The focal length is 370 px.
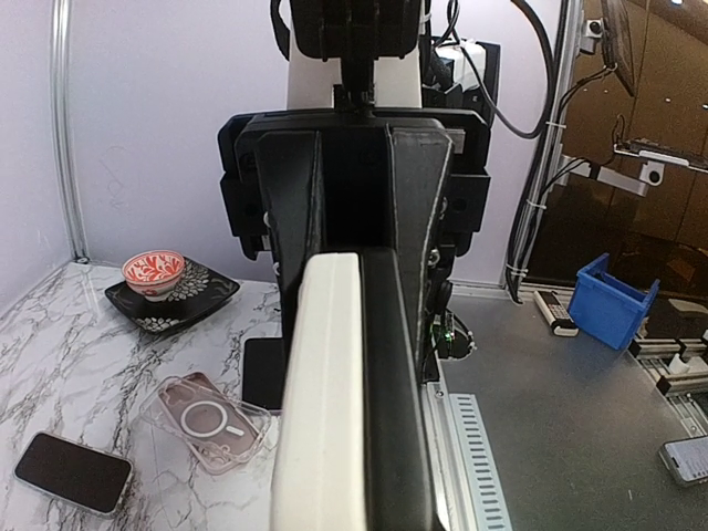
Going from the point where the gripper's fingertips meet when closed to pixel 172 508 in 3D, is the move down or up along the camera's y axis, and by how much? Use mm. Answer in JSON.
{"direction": "down", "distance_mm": 180}

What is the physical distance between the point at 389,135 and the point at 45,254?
2.871 feet

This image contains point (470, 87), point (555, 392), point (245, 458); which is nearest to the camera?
point (245, 458)

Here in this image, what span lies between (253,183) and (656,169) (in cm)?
76.4

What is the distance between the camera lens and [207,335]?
21.06 inches

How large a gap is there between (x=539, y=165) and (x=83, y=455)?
33.11 inches

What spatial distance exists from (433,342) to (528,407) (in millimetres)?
182

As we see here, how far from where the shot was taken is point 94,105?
1.979 feet

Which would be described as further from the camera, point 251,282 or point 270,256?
point 270,256

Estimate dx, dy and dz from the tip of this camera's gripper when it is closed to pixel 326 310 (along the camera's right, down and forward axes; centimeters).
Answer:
(-0.7, -4.6, -2.6)

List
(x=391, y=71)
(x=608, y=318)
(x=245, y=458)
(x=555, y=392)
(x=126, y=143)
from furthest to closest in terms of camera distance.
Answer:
(x=126, y=143)
(x=608, y=318)
(x=555, y=392)
(x=245, y=458)
(x=391, y=71)

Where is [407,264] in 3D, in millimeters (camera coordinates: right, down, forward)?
(11, -2, 87)

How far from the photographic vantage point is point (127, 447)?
337 millimetres

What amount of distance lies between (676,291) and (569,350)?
2.80 m

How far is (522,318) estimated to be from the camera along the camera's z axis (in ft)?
2.21

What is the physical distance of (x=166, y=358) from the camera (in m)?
0.48

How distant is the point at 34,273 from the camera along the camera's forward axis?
58.9 centimetres

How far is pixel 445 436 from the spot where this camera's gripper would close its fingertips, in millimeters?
372

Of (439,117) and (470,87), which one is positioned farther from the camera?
(470,87)

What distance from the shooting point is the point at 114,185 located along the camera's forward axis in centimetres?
68.6

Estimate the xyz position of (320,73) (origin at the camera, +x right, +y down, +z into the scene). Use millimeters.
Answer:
(-15, -73, 123)

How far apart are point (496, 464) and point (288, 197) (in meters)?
0.42

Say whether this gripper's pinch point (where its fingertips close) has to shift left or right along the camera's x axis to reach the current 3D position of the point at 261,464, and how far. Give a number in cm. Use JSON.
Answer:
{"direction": "left", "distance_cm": 10.8}

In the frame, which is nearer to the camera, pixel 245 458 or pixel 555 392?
pixel 245 458

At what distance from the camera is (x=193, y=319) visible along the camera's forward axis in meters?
0.56

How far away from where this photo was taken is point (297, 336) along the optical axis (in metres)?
0.06

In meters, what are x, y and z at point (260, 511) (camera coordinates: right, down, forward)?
(-0.099, 0.234, 0.307)
